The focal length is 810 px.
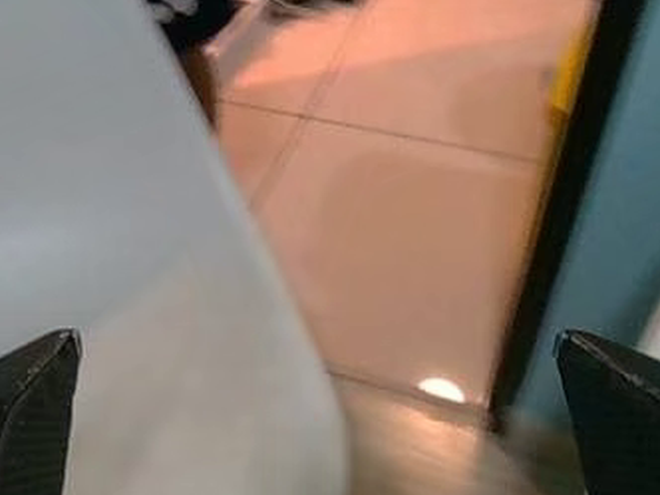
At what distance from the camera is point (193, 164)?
717 mm

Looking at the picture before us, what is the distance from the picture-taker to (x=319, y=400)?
60.0cm

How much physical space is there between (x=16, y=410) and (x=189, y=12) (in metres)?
0.77

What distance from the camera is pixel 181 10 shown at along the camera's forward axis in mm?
796

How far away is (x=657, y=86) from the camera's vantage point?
2.080 feet

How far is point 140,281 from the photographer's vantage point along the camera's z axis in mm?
703

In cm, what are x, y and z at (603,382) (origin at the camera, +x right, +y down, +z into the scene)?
(3.4, 1.7, 10.4)

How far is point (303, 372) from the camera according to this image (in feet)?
2.02

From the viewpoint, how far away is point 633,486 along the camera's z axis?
9.5cm

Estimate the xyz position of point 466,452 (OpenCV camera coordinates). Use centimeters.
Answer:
(17.0, 25.8, 103.2)

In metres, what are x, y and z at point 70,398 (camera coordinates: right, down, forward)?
(-0.034, 0.020, 0.103)

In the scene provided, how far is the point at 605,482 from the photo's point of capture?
0.337 ft

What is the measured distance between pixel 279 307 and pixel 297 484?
0.15 metres

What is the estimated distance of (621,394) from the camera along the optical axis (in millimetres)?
99
